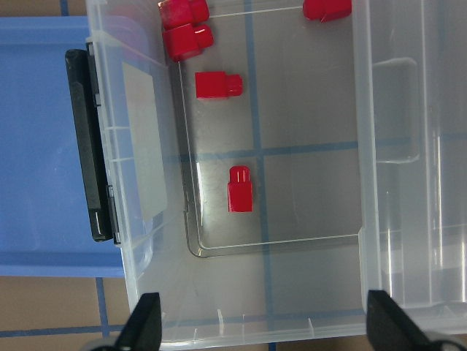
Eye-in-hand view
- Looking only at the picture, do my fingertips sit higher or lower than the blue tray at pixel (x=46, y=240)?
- Lower
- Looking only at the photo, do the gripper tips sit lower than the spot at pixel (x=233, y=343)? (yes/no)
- No
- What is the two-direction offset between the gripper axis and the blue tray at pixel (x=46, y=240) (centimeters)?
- Left: 28.3 cm / down: 6.9 cm
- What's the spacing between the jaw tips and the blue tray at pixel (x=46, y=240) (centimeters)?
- 42.6 cm
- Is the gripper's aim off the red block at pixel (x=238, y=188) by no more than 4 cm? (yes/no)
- Yes
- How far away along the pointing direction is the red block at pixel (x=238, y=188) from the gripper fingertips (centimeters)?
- 26.8 cm
